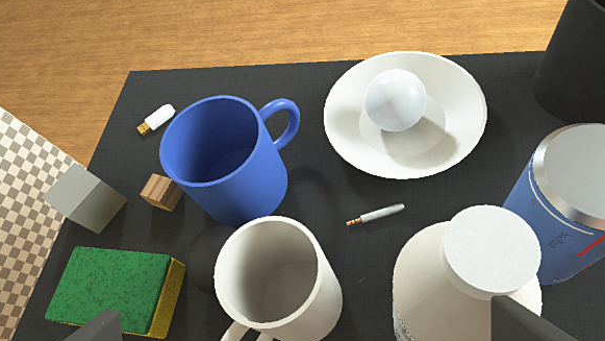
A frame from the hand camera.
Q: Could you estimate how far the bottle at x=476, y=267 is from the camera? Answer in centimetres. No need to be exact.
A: 13 centimetres
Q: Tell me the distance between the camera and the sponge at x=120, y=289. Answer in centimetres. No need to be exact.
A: 32 centimetres
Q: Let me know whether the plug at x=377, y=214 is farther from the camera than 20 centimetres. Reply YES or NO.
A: YES
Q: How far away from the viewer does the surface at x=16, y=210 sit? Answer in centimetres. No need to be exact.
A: 68 centimetres
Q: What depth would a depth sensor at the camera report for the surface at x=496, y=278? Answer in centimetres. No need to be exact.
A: 12 centimetres
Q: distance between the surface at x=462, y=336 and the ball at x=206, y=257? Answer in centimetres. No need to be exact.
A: 20 centimetres
